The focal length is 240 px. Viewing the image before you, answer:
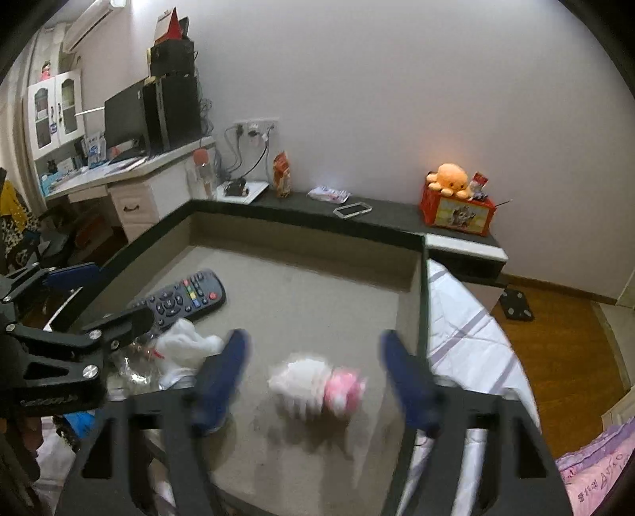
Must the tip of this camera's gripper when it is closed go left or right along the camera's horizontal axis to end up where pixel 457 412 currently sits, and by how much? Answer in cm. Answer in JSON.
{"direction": "right", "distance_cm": 4.2}

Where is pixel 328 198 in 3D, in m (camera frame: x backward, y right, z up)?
(-1.121, 0.073, 0.345)

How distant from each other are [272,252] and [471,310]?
22.3 centimetres

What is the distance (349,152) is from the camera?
3.442 ft

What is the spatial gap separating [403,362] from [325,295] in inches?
5.74

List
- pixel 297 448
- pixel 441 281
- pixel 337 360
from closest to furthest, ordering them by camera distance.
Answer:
pixel 297 448 < pixel 337 360 < pixel 441 281

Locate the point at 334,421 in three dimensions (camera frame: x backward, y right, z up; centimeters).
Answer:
(-13.7, 1.4, -9.7)

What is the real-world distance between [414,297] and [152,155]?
1.186 metres

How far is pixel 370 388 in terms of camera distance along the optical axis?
0.156 m

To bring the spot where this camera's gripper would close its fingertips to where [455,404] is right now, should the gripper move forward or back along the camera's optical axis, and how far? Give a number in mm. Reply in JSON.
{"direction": "back", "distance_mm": 70}

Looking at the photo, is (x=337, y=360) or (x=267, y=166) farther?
(x=267, y=166)

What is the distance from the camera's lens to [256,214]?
26.0 cm

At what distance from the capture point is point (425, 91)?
0.776 meters

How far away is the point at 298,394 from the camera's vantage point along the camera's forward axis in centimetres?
10.9

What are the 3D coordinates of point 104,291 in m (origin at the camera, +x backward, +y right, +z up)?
(-0.177, -0.206, -0.019)

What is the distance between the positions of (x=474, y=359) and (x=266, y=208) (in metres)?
0.252

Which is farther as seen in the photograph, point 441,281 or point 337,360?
point 441,281

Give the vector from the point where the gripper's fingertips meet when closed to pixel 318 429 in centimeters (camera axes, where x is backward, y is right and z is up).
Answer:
(-0.4, 0.2, -6.4)

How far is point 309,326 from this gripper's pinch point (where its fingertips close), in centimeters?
7.2

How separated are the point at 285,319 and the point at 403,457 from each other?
14.7 cm

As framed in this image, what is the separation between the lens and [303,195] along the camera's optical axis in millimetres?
1172

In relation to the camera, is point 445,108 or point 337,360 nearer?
point 337,360

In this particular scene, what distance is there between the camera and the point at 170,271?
0.823 ft

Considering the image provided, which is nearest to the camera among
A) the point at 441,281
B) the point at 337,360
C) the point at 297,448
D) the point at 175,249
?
the point at 297,448

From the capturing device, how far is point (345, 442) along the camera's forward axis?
126 mm

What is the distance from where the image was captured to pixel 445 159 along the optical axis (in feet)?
3.126

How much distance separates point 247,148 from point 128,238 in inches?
29.99
